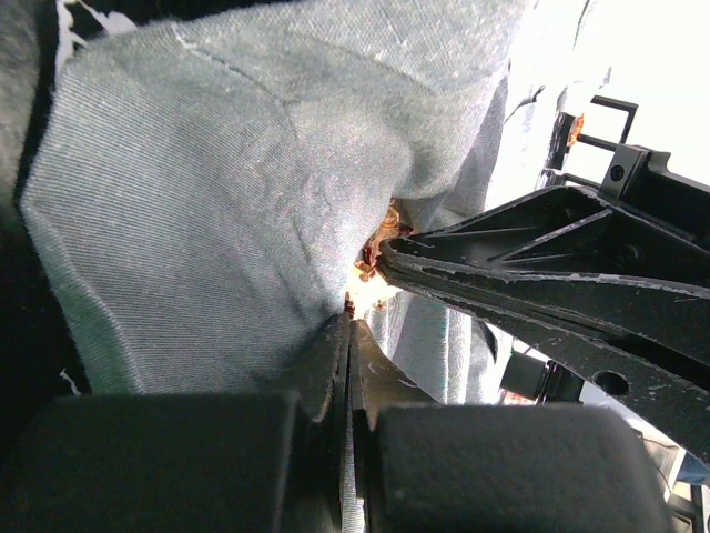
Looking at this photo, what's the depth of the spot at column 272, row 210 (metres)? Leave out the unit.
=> 0.097
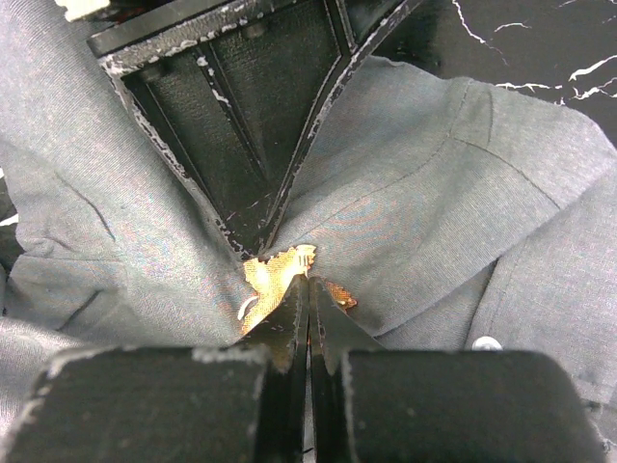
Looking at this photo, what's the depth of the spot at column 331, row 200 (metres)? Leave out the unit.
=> 0.151
